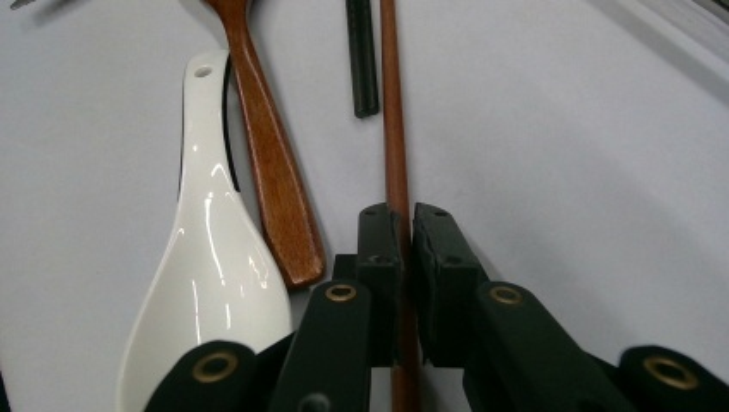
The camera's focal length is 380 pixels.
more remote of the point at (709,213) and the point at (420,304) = The point at (709,213)
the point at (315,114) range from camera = 13.2 cm
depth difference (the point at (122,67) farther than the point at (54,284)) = 3.4 cm
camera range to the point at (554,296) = 10.2 cm
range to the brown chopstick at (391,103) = 12.9 cm
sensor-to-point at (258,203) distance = 11.4 cm
